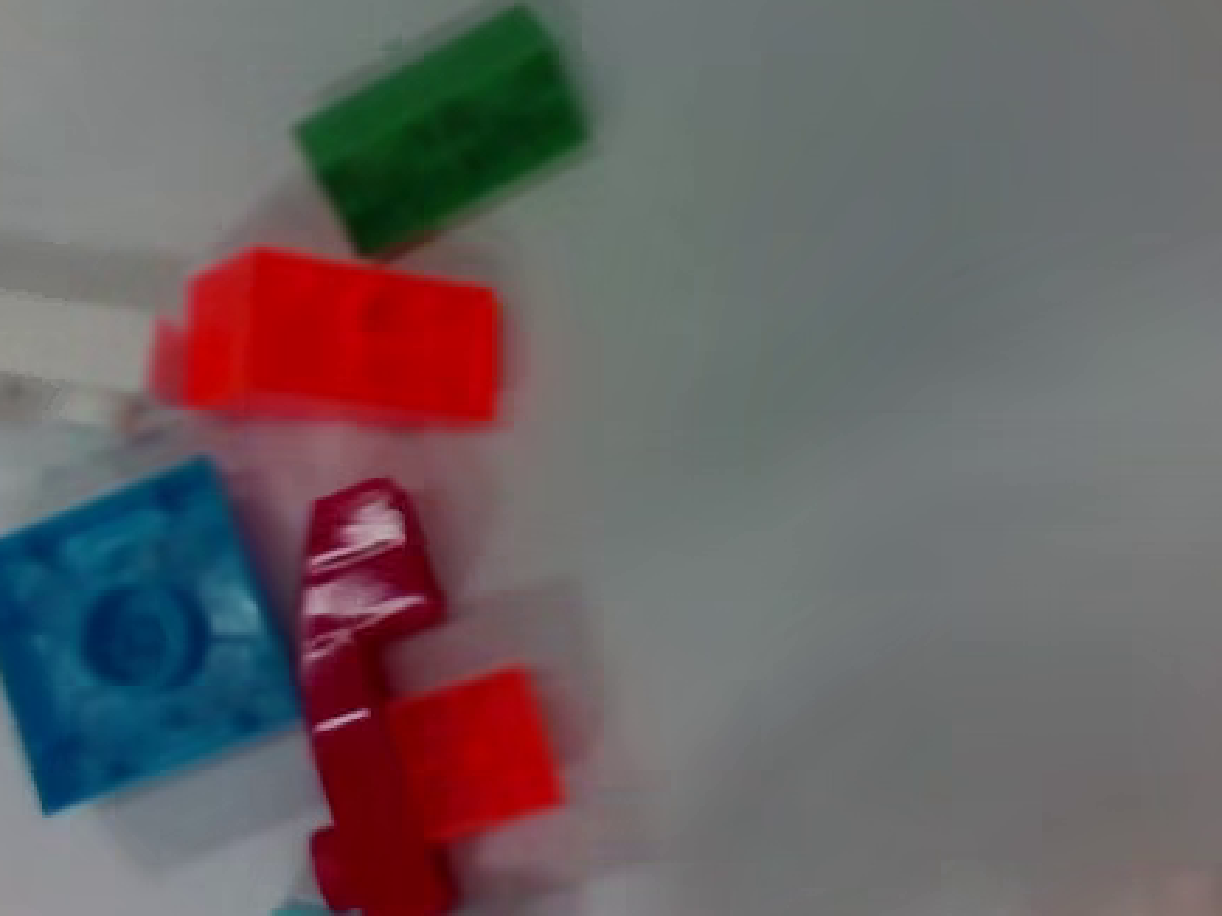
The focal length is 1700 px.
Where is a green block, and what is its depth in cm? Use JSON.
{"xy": [487, 110], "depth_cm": 20.0}
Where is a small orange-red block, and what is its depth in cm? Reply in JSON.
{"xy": [473, 743], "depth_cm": 18.9}
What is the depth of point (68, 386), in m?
0.200
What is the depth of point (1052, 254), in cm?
20.2
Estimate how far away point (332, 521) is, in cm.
19.3
